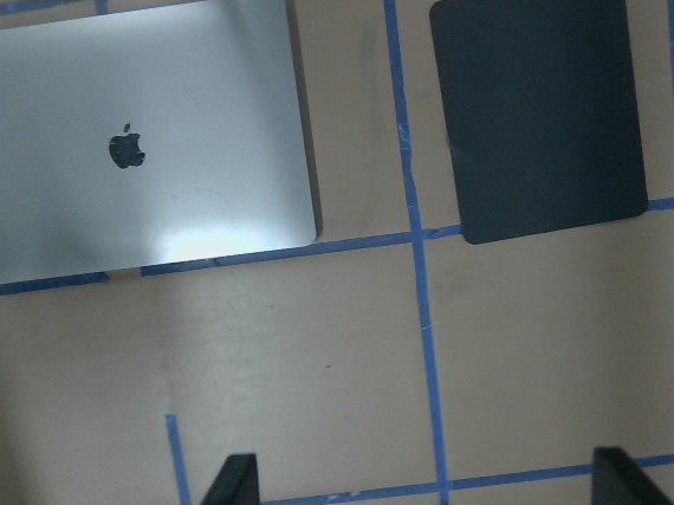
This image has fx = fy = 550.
is the silver notebook at (153, 134) on the gripper's right side
Return JSON.
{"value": false}
According to the camera on the gripper, do we move up or down to point at the silver notebook at (153, 134)? Return JSON.
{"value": "up"}
How much further along its pointing direction must the tool tip go to reach the level of the silver notebook at (153, 134), in metres? Return JSON.
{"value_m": 0.316}
